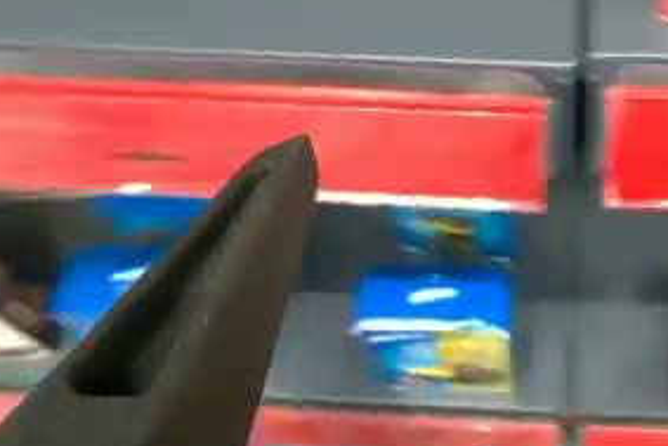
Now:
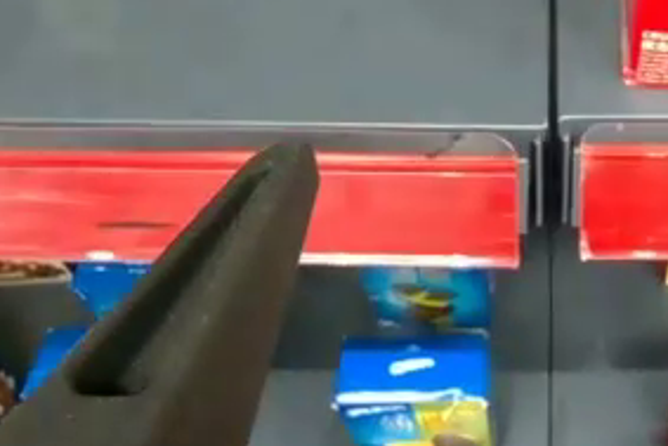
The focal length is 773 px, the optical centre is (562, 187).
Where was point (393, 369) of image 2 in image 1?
[414, 298]
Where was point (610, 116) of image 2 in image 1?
[643, 55]
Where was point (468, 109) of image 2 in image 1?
[491, 43]
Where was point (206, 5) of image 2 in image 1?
out of view
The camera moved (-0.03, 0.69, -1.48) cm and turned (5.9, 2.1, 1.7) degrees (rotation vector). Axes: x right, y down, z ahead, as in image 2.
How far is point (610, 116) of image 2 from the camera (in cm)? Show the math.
In image 1: (643, 55)
Lens distortion: small
Without the rotation = (643, 55) rotated by (-5.9, -2.1, -1.7) degrees = (611, 134)
Shift in y = 134 - 116 = 18 px
Pixels from centre = 134 - 187 = -53 px
Depth = (focal length · move down - pixels from centre · move ahead) / shift = (773 · 0.69 - (-53) · (-1.48)) / 18 = (533.37 - 78.44) / 18 = 454.93 / 18 = 25.3 cm
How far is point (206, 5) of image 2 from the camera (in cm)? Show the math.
In image 1: out of view, so can't triangulate
Depth ≈ 28.1 cm
